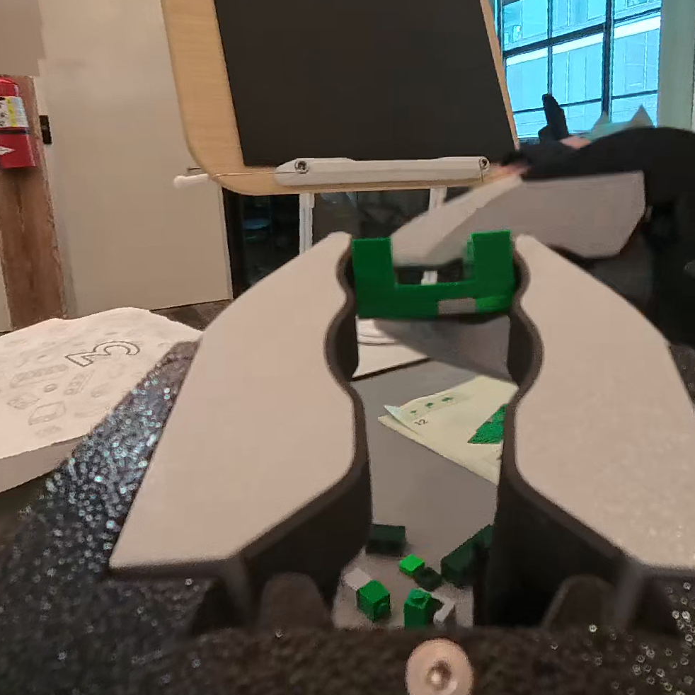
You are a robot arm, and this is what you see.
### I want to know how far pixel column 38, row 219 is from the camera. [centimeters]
225.6 centimeters

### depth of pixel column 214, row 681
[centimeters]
5.5 centimeters

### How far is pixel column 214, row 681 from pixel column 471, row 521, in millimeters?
232 millimeters

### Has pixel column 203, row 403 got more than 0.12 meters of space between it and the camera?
no

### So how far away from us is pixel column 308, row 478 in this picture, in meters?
0.075 meters

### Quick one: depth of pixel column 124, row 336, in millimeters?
429 millimeters

